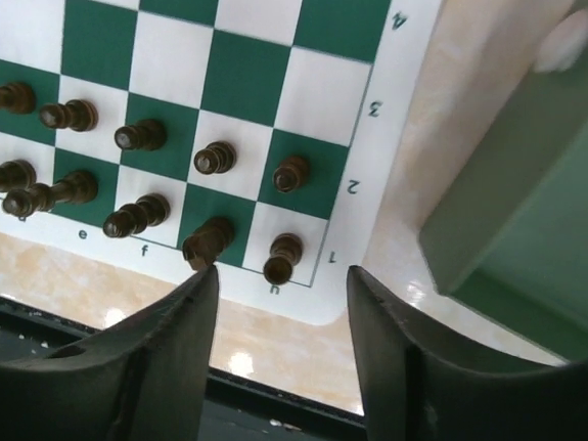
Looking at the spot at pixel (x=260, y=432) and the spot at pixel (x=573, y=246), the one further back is the spot at pixel (x=260, y=432).
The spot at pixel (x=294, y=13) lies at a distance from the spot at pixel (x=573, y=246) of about 0.166 m.
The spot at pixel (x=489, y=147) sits 0.166 m from the camera.
